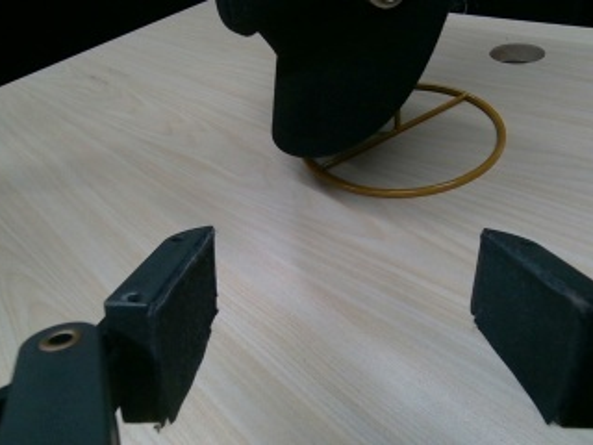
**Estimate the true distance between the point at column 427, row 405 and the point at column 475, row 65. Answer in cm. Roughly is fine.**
~34 cm

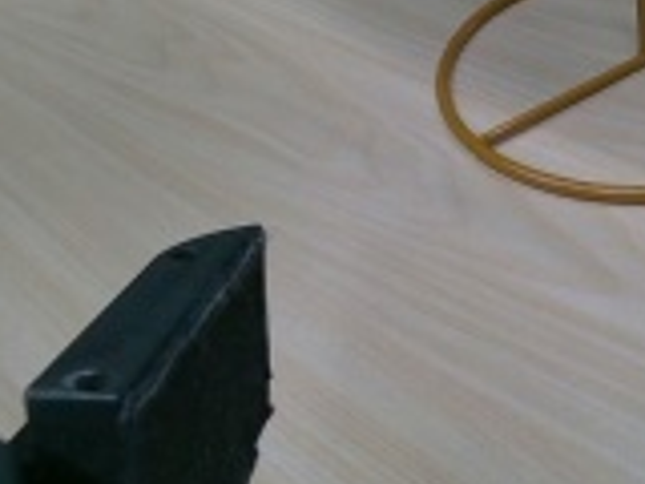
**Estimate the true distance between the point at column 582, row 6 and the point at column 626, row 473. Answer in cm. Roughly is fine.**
~22 cm

